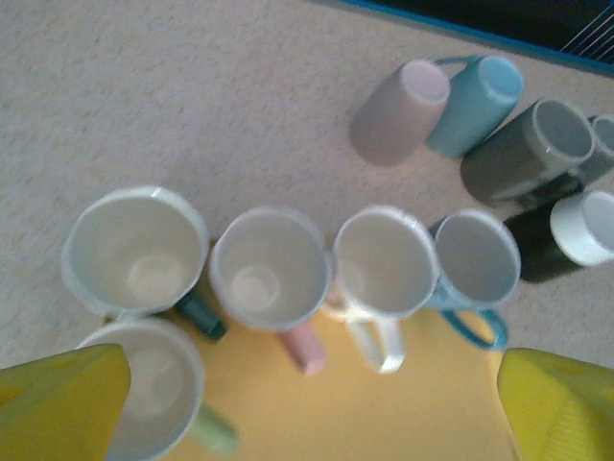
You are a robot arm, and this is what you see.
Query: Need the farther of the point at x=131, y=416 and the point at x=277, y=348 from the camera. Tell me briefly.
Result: Farther: the point at x=277, y=348
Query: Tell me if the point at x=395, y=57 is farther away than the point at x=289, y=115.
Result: yes
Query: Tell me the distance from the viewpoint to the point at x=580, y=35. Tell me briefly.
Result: I'd estimate 59.1 cm.
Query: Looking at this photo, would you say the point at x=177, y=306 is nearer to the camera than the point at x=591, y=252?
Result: yes
